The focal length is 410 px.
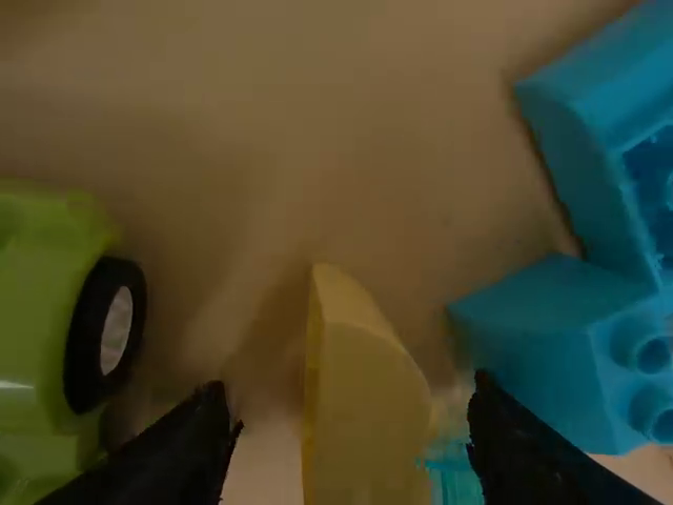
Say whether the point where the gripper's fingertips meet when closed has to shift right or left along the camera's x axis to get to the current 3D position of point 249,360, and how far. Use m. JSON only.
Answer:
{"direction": "left", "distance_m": 0.023}

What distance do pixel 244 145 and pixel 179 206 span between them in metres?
0.019

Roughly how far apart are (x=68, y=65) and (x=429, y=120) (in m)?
0.071

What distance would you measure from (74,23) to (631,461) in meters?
0.177

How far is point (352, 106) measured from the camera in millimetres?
85

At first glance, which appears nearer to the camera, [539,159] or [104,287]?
[104,287]

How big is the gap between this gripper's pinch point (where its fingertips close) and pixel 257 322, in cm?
2.8

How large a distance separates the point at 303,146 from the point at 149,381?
6.4 cm

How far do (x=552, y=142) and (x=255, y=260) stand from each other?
0.069 m

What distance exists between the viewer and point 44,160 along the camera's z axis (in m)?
0.080

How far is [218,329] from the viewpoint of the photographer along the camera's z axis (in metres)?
0.094

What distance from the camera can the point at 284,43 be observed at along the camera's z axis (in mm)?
80

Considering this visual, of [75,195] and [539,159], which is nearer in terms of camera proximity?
[75,195]

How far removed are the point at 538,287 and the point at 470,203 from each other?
2.5cm

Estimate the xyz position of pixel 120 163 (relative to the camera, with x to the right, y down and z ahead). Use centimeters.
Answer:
(-4.5, -1.9, 8.2)

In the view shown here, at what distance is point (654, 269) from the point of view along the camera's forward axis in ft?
0.267

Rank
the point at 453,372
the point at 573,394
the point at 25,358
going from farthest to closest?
the point at 453,372 → the point at 573,394 → the point at 25,358

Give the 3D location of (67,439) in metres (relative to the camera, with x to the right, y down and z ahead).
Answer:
(-0.048, 0.031, 0.070)

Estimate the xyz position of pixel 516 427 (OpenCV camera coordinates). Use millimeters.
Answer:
(30, 30, 71)

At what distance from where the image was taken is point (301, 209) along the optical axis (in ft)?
0.293

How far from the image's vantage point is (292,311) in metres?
0.095

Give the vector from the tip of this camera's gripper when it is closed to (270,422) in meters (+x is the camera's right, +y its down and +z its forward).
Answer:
(-0.019, 0.007, 0.007)

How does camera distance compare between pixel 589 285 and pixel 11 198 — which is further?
pixel 589 285

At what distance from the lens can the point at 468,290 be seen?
3.96 inches

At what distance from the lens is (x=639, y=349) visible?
3.19 inches

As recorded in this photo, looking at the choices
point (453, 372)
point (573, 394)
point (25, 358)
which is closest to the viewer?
point (25, 358)
